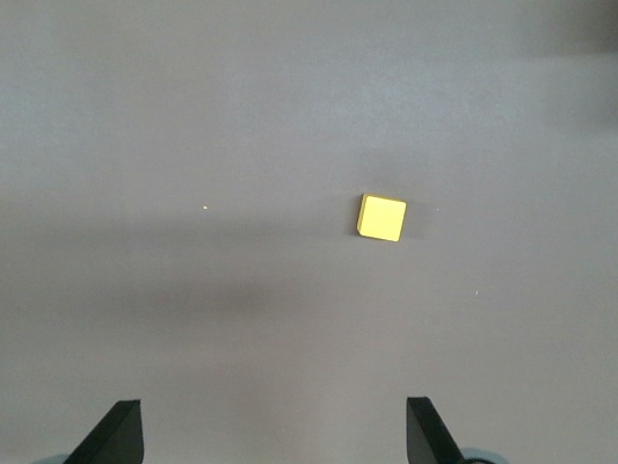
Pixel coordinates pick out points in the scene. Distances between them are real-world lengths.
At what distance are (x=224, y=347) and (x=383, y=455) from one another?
0.948 feet

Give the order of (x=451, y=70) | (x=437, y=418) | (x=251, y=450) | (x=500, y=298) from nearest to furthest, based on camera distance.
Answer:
(x=437, y=418) < (x=451, y=70) < (x=500, y=298) < (x=251, y=450)

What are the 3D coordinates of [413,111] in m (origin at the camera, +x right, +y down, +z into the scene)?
(0.134, -0.154, 0.581)

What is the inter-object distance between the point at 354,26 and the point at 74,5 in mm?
354

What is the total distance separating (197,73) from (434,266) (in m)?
0.403

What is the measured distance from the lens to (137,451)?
0.146 metres

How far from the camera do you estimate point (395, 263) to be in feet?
2.016

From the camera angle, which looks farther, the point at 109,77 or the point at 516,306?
the point at 516,306

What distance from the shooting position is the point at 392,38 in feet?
1.860

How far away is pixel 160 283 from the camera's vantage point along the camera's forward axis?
0.624 metres

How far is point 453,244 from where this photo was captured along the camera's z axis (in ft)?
1.997

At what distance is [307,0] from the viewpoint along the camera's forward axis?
56.1cm

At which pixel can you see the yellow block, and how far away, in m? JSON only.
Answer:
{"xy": [382, 217], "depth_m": 0.560}

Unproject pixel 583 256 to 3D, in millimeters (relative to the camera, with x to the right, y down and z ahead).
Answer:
(373, 34, 608)

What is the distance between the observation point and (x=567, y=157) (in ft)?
1.924

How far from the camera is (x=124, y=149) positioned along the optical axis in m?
0.594

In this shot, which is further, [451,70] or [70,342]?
[70,342]

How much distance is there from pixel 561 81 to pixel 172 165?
51.3 cm
